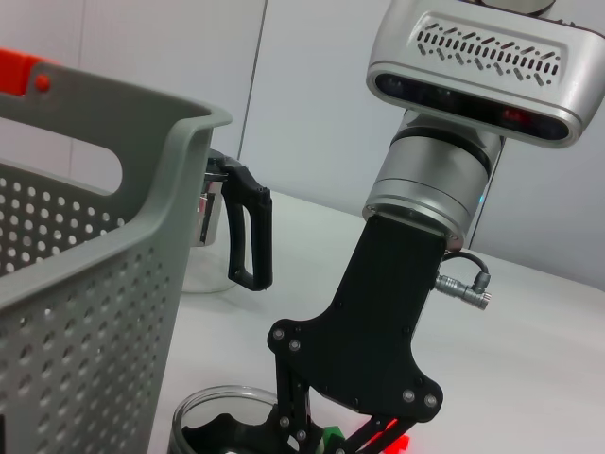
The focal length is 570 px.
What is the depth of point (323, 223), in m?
0.802
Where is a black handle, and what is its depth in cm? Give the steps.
Location: (242, 193)
Opposite edges: (243, 166), (254, 290)
Size in pixels = √((254 − 243)² + (290 − 166)²) = 124 px
Physical size ≈ 10.8 cm
Distance from the camera = focal length × physical size / size in pixels = 570 × 10.8 / 124 = 49.6 cm
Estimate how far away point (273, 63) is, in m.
0.862
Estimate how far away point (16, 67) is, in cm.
32.5
